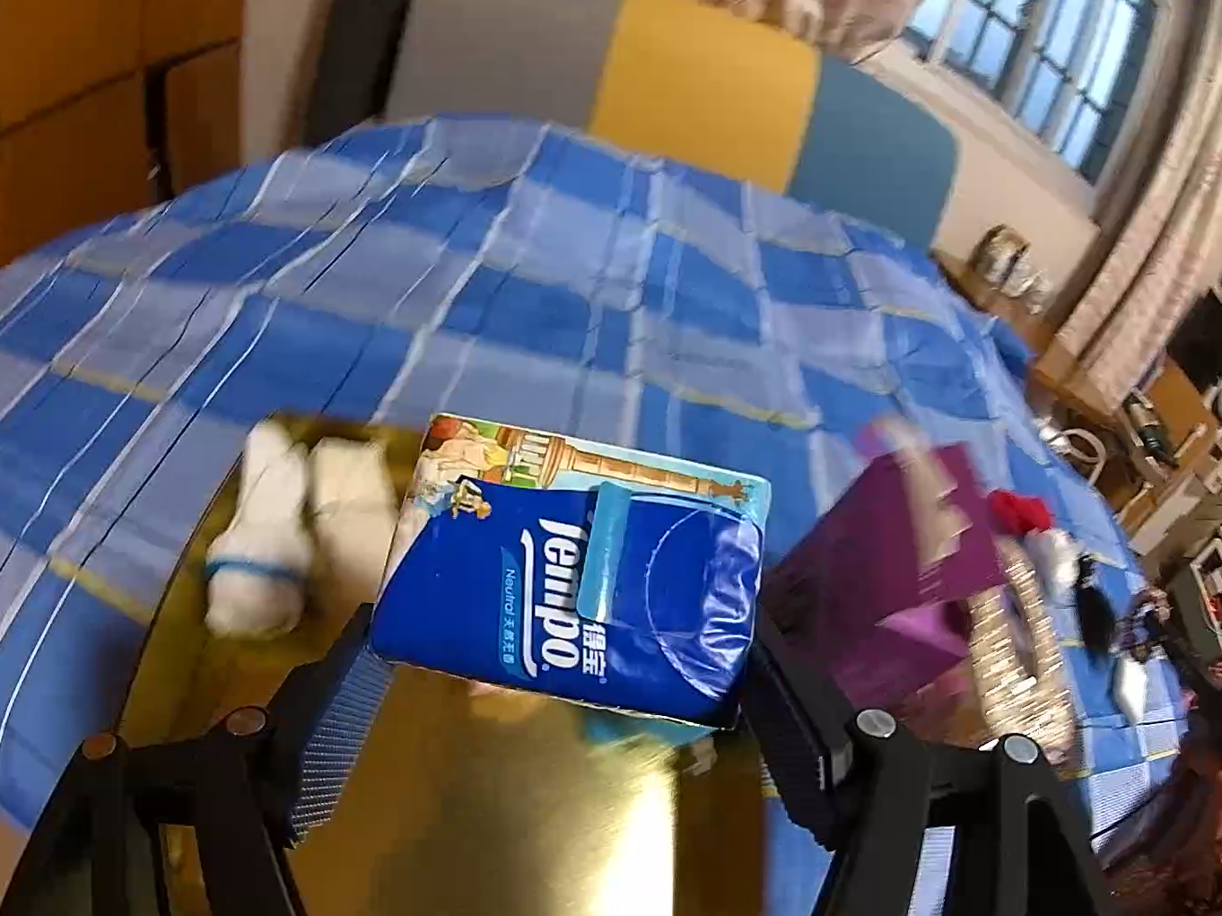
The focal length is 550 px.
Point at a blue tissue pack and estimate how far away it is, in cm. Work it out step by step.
Position in the image: (553, 564)
Edges: (396, 532), (754, 606)
Span in the image = √((754 - 396)² + (606 - 532)²) = 366 px
Actual span ≈ 6.7 cm
Distance = focal length × actual span / span in the image = 550 × 6.7 / 366 = 10.1 cm
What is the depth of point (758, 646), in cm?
9.1
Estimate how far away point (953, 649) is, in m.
0.184
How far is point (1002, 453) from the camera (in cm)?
53.7
